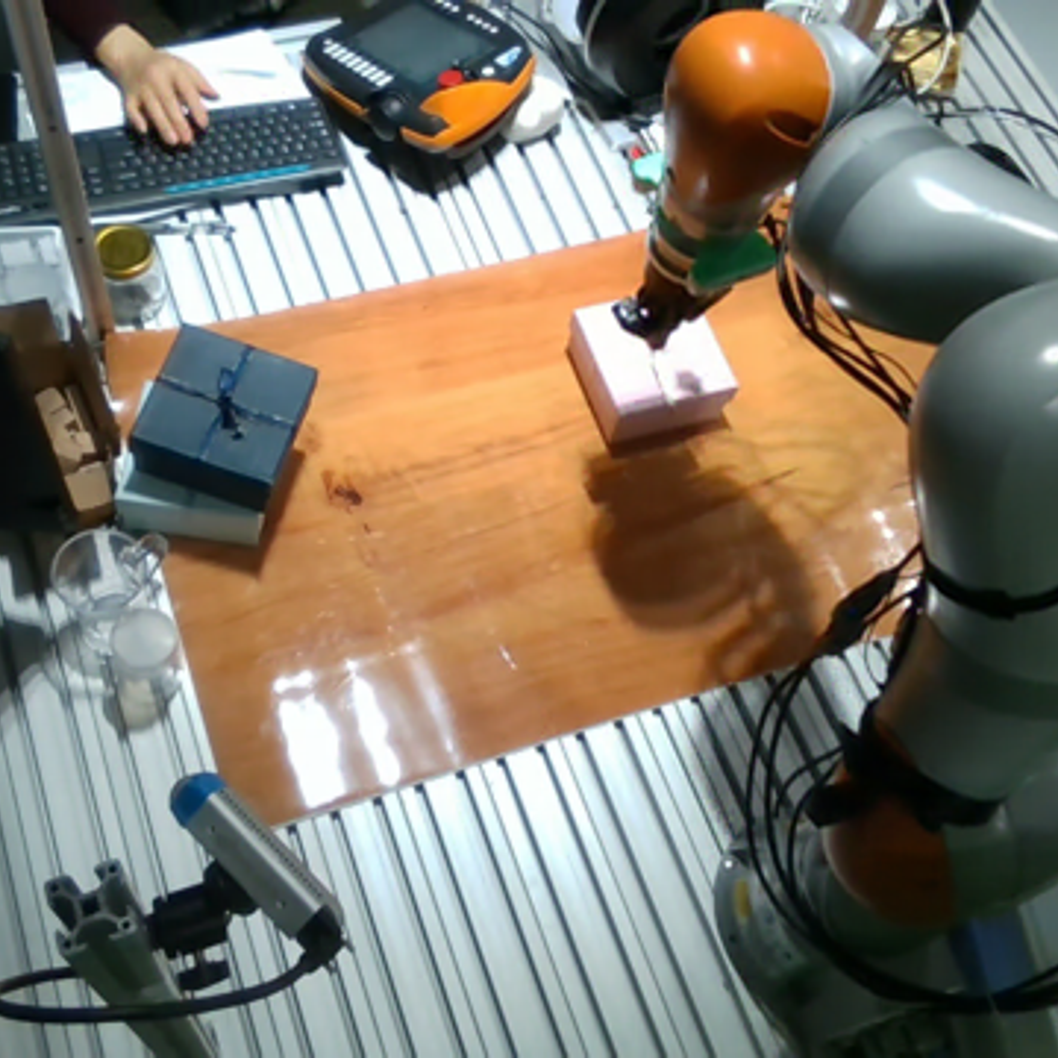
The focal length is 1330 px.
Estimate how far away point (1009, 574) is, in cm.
80.1
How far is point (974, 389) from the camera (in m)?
0.751
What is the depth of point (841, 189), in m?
0.897
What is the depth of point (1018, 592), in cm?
81.1
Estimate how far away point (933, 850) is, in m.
0.937
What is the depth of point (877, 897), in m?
0.969
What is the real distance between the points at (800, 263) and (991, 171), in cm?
13.9
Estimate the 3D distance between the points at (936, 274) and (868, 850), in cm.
40.8
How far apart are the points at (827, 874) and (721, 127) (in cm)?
56.6
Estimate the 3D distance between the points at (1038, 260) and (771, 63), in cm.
26.7
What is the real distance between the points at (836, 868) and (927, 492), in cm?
32.7
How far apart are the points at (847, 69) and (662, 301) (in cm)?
31.5
